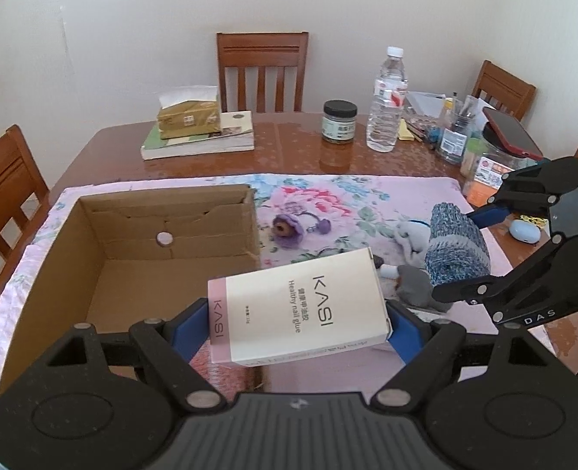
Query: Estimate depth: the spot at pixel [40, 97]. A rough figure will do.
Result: About 1173 mm.
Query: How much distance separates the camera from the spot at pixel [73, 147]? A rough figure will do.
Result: About 1401 mm.
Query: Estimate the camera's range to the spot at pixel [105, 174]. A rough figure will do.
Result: About 563 mm.
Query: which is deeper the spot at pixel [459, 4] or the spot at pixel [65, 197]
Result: The spot at pixel [459, 4].
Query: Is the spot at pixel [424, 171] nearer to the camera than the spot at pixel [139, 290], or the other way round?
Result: The spot at pixel [139, 290].
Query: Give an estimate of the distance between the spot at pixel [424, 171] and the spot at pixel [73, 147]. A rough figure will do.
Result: About 1673 mm.
